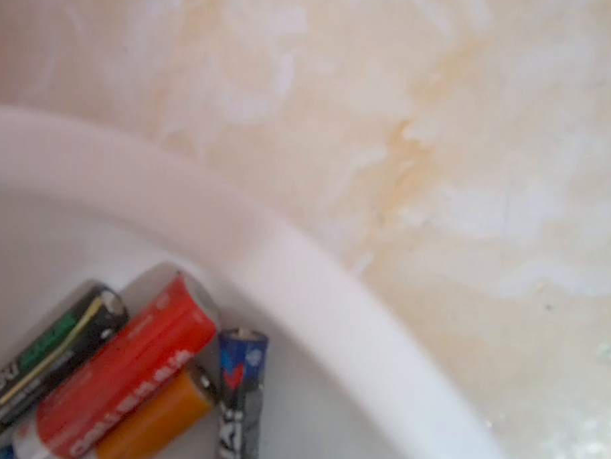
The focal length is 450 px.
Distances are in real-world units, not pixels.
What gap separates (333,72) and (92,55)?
2.09 inches

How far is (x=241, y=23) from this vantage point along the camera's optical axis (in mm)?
98

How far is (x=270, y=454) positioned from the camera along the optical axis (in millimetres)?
91

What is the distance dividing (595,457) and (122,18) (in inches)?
5.08

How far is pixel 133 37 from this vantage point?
0.097 meters

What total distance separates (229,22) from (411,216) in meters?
0.054

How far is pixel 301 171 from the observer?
0.097 m

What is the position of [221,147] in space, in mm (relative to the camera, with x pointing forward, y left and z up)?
(97, 19, 16)

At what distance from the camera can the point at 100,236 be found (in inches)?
3.73

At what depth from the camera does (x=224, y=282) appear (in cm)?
9.1

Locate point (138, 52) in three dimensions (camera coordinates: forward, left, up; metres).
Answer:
(0.097, 0.037, 0.036)

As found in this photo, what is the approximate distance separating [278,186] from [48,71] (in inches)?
2.28

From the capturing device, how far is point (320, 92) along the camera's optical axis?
98mm

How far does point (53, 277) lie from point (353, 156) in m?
0.071

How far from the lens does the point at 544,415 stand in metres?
0.097

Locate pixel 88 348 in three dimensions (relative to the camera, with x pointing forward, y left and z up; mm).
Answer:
(84, 45, -23)

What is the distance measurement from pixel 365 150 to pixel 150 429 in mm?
68

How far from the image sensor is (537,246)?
0.098 metres
